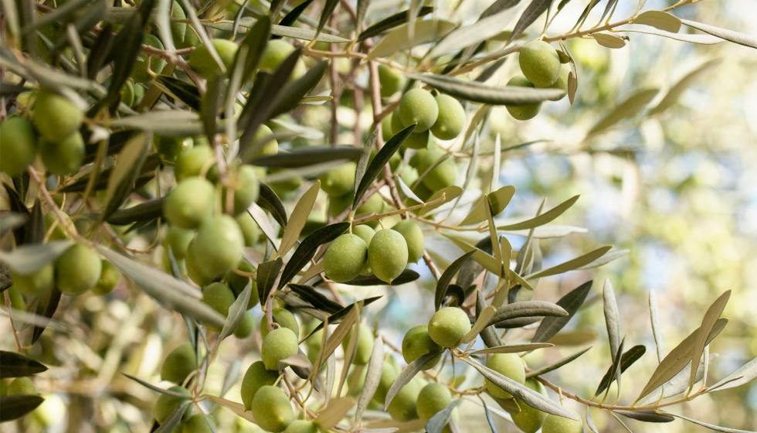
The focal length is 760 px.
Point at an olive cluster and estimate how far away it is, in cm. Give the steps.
Pixel: (538, 76)
Edges: (522, 120), (550, 45)
Size in pixels = √((550 − 522)² + (120 − 45)²) = 80 px
Real size ≈ 3.5 cm
Depth = focal length × real size ÷ size in pixels = 760 × 3.5 ÷ 80 = 33.2 cm
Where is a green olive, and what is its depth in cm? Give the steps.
Pixel: (388, 254)
Edges: (387, 282), (388, 230)
Size in pixels = √((388 − 387)² + (282 − 230)²) = 52 px
Real size ≈ 2.2 cm
Depth = focal length × real size ÷ size in pixels = 760 × 2.2 ÷ 52 = 32.2 cm
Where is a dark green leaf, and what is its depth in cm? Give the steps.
Pixel: (486, 91)
Edges: (407, 74), (560, 94)
Size in pixels = √((560 − 407)² + (94 − 74)²) = 154 px
Real size ≈ 6.4 cm
Depth = focal length × real size ÷ size in pixels = 760 × 6.4 ÷ 154 = 31.6 cm
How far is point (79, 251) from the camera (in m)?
0.260
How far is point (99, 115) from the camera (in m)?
0.264
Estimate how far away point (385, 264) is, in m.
0.320
